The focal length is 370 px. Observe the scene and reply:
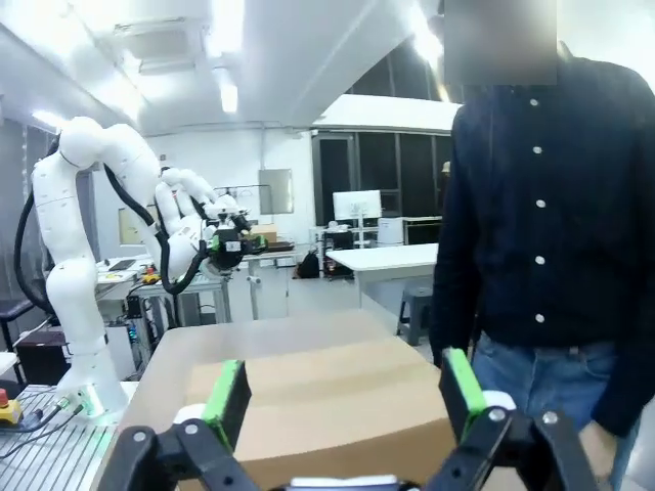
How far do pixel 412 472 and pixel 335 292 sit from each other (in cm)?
359.7

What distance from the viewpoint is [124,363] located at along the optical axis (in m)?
2.05

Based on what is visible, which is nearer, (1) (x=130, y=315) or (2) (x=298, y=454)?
(2) (x=298, y=454)

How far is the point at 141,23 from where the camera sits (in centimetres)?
203.7

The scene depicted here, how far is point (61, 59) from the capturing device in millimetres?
2090

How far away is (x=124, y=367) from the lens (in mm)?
2055

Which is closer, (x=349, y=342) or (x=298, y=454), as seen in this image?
(x=298, y=454)

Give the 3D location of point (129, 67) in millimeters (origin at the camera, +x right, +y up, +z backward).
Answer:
(-1760, 1660, -2658)

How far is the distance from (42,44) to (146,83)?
136.5cm

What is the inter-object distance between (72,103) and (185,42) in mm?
1557

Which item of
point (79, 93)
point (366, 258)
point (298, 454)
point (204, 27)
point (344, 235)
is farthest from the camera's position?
point (344, 235)

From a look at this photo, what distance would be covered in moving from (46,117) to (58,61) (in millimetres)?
1299

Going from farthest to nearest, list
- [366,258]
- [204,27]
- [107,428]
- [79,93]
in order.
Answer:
[79,93] > [204,27] > [366,258] > [107,428]

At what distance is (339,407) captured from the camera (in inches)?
14.71

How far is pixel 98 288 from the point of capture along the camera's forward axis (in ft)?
6.58

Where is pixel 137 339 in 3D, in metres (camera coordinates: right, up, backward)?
(-1.204, -0.533, -2.091)

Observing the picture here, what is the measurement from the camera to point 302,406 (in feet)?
1.23

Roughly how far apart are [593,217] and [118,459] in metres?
0.54

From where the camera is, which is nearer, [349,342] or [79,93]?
[349,342]

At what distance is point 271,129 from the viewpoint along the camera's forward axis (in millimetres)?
5161

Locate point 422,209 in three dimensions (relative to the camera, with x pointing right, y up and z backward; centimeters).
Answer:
(141.2, 68.7, -545.7)

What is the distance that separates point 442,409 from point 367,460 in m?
0.10

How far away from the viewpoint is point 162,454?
92mm
